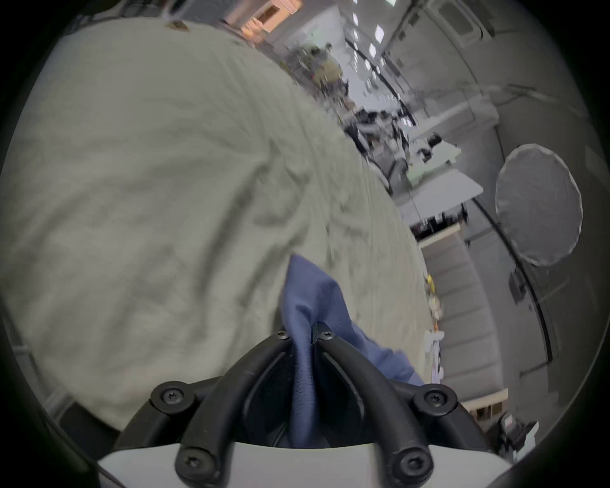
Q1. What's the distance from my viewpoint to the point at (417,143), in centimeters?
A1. 222.5 centimeters

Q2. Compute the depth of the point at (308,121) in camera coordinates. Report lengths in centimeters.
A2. 45.3 centimeters

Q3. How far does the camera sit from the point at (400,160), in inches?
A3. 95.5 inches

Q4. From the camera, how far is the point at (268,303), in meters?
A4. 0.150 meters

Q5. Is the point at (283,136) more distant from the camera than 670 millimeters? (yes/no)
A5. no

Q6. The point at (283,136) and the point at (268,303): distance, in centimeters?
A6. 28.4 centimeters

